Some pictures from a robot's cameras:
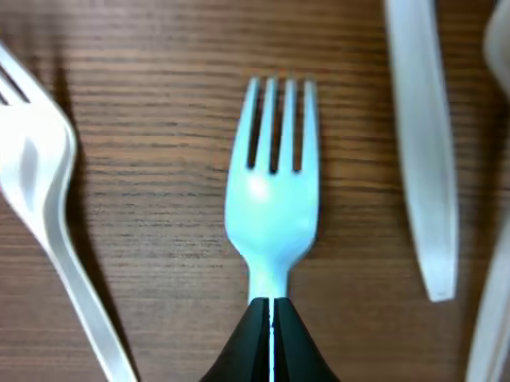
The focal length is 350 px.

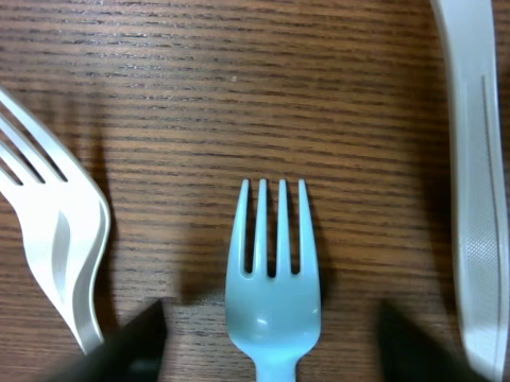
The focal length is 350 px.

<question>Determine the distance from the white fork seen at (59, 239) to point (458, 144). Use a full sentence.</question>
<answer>A string stretched from the white fork seen at (59, 239) to point (458, 144) would measure 103 mm.</answer>
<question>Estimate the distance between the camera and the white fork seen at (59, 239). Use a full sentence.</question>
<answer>From the lens, the white fork seen at (59, 239) is about 96 mm away.</answer>
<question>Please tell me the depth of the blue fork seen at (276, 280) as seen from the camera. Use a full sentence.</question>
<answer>From where the picture was taken, the blue fork seen at (276, 280) is about 91 mm away.</answer>
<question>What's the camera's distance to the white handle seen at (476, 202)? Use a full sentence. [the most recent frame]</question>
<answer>Judging by eye, the white handle seen at (476, 202) is 79 mm from the camera.</answer>
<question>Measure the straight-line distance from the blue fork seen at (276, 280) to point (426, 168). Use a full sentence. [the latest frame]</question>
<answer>In the real scene, the blue fork seen at (276, 280) and point (426, 168) are separated by 48 mm, point to point.</answer>
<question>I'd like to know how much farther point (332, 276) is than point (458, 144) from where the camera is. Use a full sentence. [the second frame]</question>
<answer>How much farther point (332, 276) is than point (458, 144) from the camera: 23 mm.</answer>
